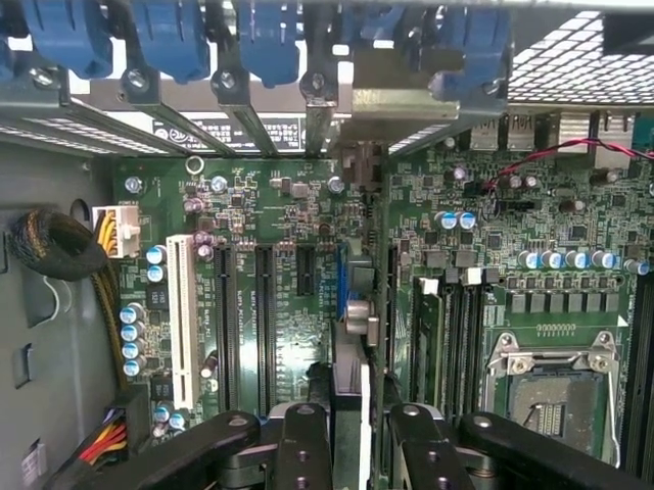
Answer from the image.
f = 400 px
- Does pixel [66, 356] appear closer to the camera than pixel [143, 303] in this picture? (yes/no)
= Yes
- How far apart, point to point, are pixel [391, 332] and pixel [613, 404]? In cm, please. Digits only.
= 13.5
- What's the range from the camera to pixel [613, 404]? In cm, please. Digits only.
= 22.3
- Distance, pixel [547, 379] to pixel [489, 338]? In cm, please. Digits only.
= 4.0
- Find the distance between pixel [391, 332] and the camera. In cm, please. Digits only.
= 20.9
